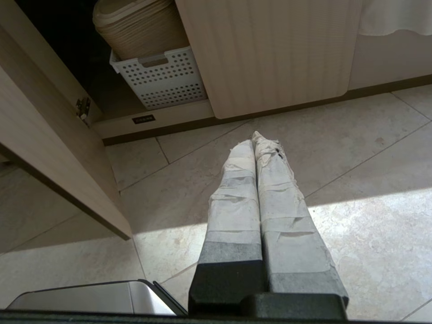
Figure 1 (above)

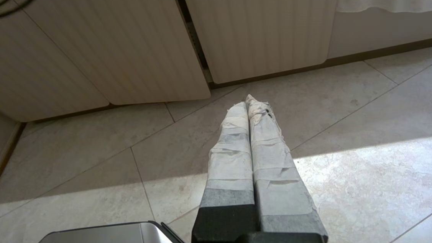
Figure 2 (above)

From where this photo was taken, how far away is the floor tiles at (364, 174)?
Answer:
0.666 m
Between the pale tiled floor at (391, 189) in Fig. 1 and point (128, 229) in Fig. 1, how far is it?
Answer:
0.713 m
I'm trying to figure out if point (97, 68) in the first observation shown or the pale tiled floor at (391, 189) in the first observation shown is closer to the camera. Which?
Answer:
the pale tiled floor at (391, 189) in the first observation shown
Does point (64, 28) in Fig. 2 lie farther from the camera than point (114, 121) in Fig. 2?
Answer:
nope
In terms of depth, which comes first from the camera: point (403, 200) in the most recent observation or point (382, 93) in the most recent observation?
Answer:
point (403, 200) in the most recent observation
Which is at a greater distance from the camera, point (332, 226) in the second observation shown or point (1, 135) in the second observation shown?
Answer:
point (1, 135) in the second observation shown
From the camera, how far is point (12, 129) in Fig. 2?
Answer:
1.071 m
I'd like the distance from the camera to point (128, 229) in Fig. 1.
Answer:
0.825 m
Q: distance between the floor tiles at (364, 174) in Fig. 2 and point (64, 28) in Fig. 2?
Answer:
0.944 m
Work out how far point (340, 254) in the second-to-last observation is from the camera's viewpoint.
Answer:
0.656 m
